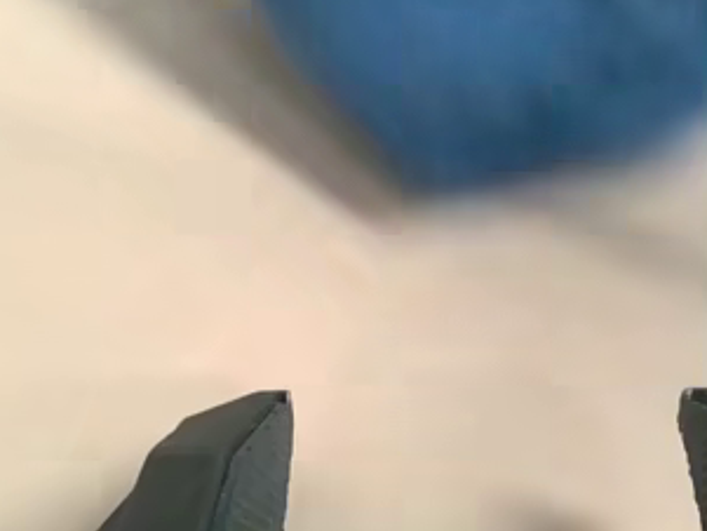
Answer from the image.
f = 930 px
The real-world distance between point (649, 19) and point (374, 294) is approximately seven centimetres.
From the viewpoint of this photo, point (365, 41) is fourteen centimetres away.
The actual distance between point (398, 142) and point (384, 381) is close to four centimetres.
From where the picture was taken, point (398, 142) is about fourteen centimetres away.
